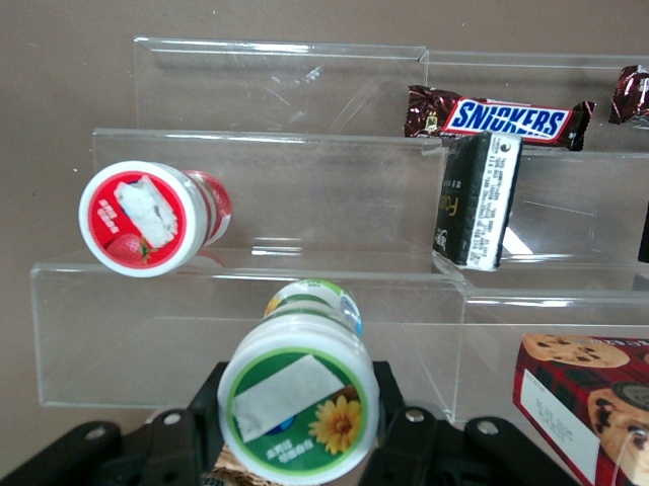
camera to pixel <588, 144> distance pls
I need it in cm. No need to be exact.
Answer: roughly 34 cm
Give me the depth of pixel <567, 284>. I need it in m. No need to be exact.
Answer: roughly 0.30 m
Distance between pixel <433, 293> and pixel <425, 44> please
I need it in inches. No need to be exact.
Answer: roughly 9 in
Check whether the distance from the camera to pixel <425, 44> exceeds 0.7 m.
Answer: no
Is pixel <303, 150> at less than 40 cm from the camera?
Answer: yes
